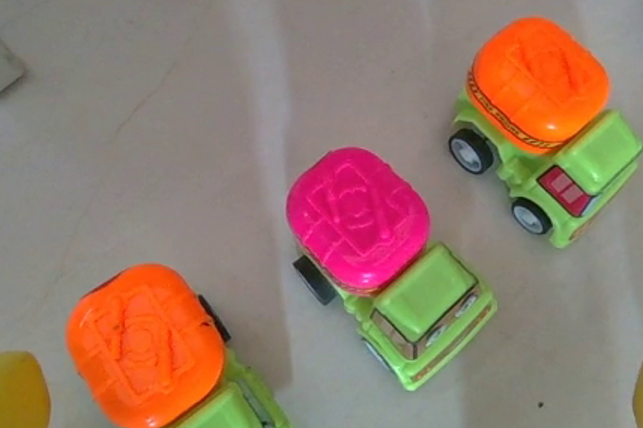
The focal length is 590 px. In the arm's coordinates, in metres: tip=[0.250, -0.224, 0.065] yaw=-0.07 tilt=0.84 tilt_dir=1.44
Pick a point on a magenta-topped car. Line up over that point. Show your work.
Magenta-topped car: pixel (377, 260)
Going straight down, the gripper lands at: (325, 388)
Offset right in the image ~ 0.009 m
Offset up in the image ~ 0.024 m
Image right, in the arm's axes = (cos(yaw), sin(yaw)) = (cos(-0.07), sin(-0.07)) = (0.998, -0.070)
Image up, in the arm's axes = (-sin(yaw), cos(yaw)) = (0.070, 0.998)
Move = offset right * image right + offset up * image up = 0.009 * (0.998, -0.070) + 0.024 * (0.070, 0.998) = (0.011, 0.023) m
Goal = tip + move = (0.250, -0.224) + (0.011, 0.023) = (0.261, -0.201) m
Length of the move = sqrt(0.011**2 + 0.023**2) = 0.025 m
Already lined up (within 0.02 m)? 0.025 >= 0.02, so no
